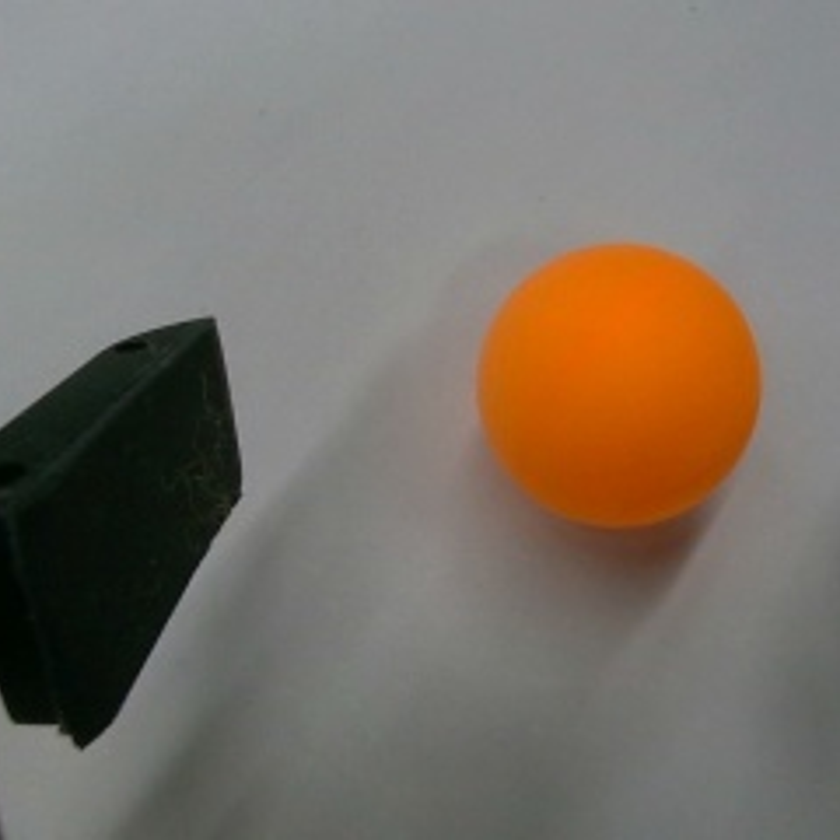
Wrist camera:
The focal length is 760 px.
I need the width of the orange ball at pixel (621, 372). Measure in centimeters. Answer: 3.7cm
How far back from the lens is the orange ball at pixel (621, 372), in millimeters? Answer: Roughly 91mm from the viewpoint.
